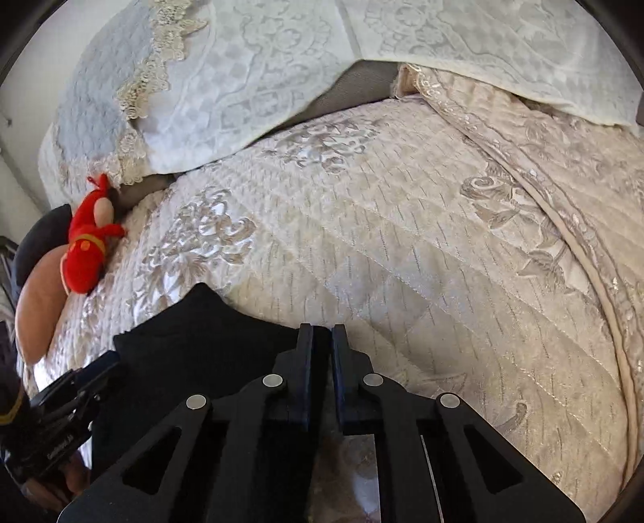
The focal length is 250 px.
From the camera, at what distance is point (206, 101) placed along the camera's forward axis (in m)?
0.301

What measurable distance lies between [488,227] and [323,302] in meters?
0.104

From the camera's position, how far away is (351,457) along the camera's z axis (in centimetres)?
7.9

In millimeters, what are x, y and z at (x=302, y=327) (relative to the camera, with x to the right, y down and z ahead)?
(-8, 27, 111)

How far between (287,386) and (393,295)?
0.224ft

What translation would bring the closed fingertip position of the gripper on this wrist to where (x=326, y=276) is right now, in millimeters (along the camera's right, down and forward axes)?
(2, -32, 10)

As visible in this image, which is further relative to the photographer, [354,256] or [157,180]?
[157,180]

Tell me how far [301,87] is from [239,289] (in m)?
0.295

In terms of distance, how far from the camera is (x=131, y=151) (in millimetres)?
374

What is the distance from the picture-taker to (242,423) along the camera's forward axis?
56 millimetres

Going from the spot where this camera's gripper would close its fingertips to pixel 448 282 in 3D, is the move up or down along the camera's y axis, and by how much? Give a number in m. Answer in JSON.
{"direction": "up", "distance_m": 0.029}

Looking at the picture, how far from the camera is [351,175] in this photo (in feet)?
0.622

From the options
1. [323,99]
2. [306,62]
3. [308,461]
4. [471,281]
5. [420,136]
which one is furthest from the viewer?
[323,99]

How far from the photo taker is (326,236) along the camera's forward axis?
0.159 metres

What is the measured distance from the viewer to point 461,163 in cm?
15.4

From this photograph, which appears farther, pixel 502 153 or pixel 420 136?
pixel 420 136

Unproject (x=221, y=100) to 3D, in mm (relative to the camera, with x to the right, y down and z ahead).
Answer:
(-156, -264, 299)

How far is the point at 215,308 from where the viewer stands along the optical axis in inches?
6.08

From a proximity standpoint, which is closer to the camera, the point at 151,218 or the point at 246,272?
the point at 246,272

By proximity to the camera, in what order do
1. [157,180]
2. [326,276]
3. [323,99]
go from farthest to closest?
[157,180], [323,99], [326,276]

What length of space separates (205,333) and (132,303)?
0.513 ft

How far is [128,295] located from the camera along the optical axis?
0.233 meters

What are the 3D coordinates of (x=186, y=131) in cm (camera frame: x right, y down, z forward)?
(-23.7, -24.2, 34.0)

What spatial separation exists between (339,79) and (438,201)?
0.255 m

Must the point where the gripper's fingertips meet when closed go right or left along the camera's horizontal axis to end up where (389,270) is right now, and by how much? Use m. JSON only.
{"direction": "right", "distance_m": 0.035}

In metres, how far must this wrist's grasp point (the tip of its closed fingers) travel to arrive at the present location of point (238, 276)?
0.076

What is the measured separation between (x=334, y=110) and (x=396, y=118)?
12.2 centimetres
